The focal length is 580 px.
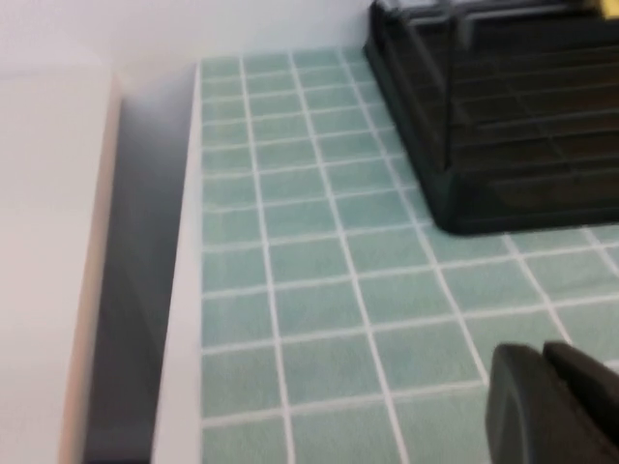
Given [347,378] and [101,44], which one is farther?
[101,44]

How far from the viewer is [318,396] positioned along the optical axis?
27.6cm

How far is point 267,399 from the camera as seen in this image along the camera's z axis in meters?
0.273

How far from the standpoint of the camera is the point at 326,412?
26.9cm

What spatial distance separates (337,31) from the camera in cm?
57.5

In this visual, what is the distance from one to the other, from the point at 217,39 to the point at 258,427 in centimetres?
41.6

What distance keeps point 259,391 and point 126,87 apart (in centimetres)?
40.6

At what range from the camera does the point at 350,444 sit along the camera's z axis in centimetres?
25.8

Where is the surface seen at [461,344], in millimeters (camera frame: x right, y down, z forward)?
(81, 54, 301)

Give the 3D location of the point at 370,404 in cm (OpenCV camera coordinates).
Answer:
(3.1, 7.7, 27.3)

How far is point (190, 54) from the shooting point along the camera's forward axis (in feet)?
1.867

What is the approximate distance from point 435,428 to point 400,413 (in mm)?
16

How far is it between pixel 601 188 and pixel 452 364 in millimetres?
174

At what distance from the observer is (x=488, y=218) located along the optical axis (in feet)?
1.216

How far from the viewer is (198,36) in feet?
1.843

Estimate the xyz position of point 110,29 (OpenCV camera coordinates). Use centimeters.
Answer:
(-17.9, -19.6, 55.0)

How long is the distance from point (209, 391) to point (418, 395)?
9.8cm

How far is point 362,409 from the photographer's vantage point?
27.1 cm

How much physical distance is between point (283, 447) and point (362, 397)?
0.044m
